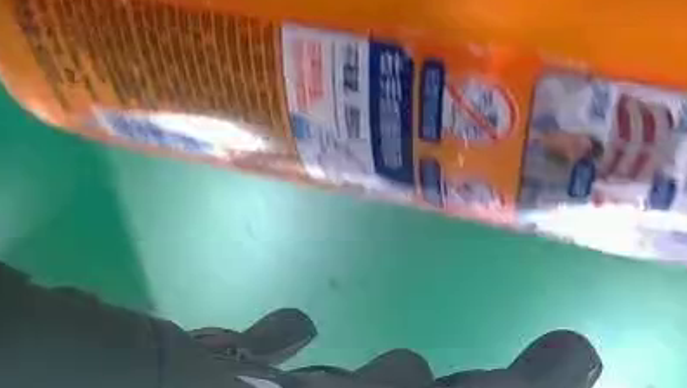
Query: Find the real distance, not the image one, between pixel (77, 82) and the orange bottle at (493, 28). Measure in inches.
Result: 3.8in
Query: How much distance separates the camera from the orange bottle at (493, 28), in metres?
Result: 0.128m
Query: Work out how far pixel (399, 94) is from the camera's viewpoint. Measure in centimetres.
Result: 14.0cm
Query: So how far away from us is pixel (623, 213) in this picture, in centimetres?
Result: 14.2cm
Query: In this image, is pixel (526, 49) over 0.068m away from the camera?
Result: yes
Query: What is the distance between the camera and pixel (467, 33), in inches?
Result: 5.1in
